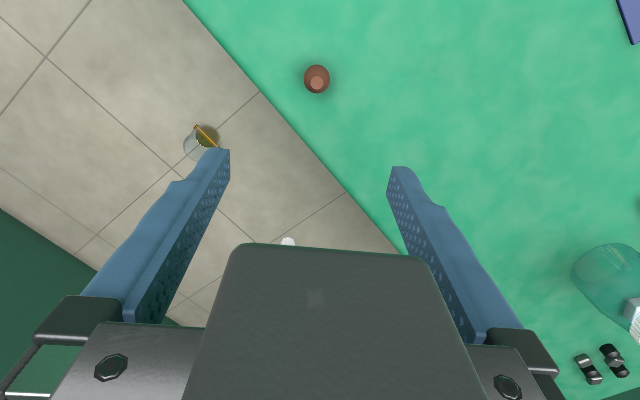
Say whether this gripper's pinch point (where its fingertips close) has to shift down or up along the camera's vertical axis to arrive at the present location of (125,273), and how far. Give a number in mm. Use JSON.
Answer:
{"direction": "down", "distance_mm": 33}

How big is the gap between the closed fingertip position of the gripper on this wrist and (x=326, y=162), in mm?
278

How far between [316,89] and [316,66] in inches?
1.03

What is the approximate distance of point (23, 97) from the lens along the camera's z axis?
110.8 cm

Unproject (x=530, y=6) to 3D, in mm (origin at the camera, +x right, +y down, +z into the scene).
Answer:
(226, -208, 352)

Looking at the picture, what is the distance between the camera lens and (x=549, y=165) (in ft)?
1.47

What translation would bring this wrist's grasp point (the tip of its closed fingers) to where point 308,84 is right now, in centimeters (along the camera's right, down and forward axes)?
(-0.8, -11.4, 19.6)

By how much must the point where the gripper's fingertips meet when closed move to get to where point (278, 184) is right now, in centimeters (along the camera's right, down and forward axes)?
(-15.9, -4.7, 112.5)

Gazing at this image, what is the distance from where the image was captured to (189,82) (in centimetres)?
109.2

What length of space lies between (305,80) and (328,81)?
0.03 meters

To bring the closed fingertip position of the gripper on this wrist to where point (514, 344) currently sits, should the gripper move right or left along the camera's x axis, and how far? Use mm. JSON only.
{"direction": "right", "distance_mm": 50}

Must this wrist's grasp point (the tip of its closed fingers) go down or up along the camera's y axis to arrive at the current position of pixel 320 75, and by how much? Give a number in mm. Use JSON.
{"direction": "up", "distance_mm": 121}

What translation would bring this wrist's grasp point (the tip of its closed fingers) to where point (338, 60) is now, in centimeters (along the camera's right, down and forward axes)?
(2.6, -14.6, 20.8)

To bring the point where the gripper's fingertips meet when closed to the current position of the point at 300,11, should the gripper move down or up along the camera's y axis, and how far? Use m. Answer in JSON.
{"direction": "up", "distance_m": 0.187}

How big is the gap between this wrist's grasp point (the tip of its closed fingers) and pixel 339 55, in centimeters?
25.6

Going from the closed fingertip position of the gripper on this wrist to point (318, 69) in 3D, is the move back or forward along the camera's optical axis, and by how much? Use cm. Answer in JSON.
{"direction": "forward", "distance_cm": 19.2}

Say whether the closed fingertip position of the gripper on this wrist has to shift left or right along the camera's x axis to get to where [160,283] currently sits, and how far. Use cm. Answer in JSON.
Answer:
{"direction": "left", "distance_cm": 3.8}

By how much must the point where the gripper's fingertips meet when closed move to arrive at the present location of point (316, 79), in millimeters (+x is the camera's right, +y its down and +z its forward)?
(1, -116, 186)

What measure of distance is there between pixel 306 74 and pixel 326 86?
26mm

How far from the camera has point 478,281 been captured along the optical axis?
96 mm
